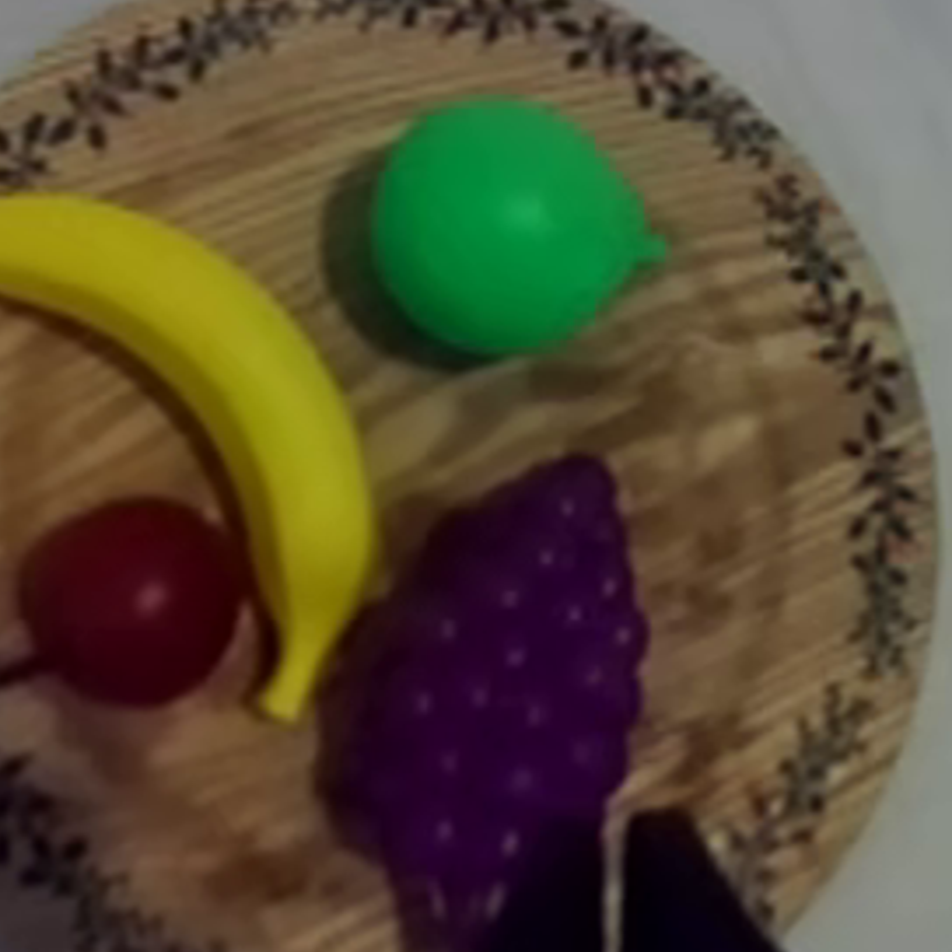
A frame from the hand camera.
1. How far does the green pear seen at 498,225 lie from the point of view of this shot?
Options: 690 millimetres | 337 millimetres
337 millimetres
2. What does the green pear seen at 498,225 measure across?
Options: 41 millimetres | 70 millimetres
70 millimetres
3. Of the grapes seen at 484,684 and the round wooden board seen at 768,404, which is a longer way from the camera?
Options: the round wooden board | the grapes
the round wooden board
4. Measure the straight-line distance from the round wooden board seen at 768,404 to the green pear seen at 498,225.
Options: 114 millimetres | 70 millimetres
114 millimetres
